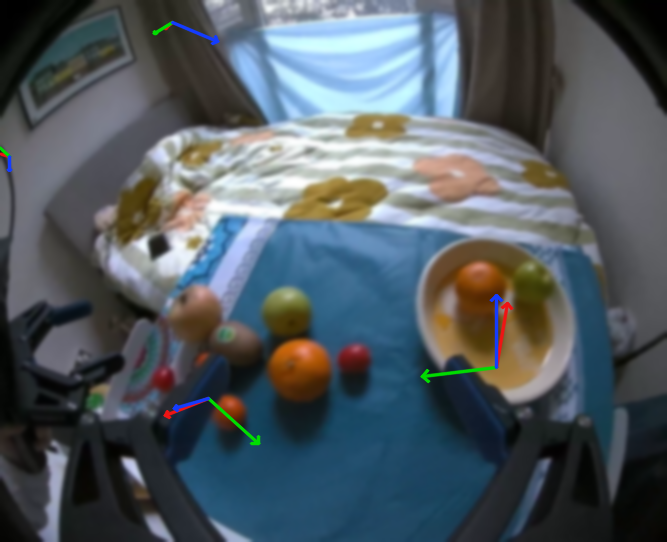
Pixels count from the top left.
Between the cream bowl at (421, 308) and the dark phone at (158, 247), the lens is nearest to the cream bowl.
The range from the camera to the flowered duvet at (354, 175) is 75.6 centimeters.
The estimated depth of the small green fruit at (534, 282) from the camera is 21.8 centimeters.
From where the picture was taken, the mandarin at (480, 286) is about 22.7 centimeters away.
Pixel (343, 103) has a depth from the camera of 123.5 centimeters.
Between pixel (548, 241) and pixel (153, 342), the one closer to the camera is pixel (153, 342).
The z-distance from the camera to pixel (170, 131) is 110.3 centimeters.
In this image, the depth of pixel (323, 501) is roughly 17.6 centimeters.
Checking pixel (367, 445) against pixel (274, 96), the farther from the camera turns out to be pixel (274, 96).
